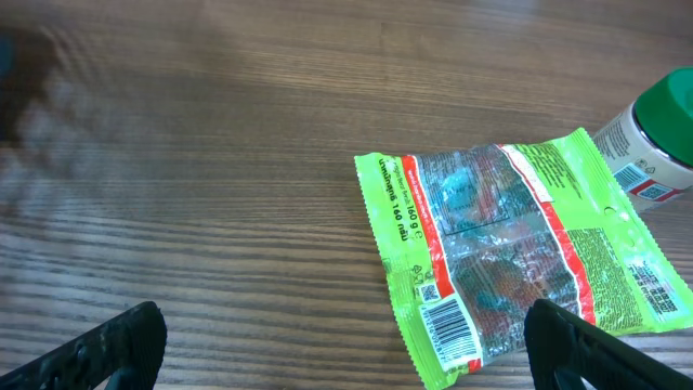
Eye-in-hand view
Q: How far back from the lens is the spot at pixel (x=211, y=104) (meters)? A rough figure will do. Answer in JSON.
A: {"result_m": 0.25}
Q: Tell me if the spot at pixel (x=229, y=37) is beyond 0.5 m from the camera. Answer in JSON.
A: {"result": false}
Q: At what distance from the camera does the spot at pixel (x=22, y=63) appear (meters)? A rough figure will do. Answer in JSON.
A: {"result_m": 0.25}
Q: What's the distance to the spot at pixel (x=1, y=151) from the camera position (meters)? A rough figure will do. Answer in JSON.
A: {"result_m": 0.21}
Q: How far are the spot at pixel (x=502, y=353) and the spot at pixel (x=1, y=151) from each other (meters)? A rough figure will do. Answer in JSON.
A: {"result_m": 0.31}
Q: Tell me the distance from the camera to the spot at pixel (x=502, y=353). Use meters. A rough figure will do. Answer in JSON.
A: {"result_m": 0.18}
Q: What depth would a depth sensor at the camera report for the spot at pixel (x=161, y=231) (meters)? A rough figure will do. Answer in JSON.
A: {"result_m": 0.20}
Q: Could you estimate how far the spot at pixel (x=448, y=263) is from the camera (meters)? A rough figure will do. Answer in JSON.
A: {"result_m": 0.20}
